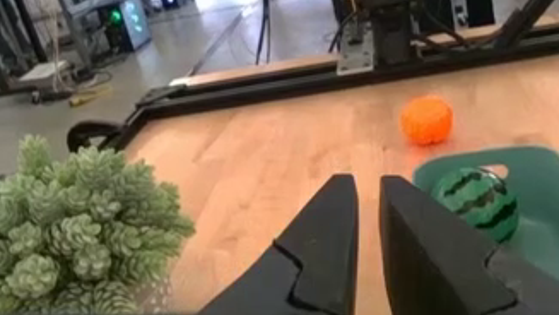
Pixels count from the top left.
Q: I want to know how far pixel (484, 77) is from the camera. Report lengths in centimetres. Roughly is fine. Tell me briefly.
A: I'd estimate 65 centimetres.
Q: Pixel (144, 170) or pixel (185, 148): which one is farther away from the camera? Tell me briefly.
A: That's pixel (185, 148).
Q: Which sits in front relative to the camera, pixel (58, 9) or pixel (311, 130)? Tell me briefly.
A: Pixel (311, 130) is closer to the camera.
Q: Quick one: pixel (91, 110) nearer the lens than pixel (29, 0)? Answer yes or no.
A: yes
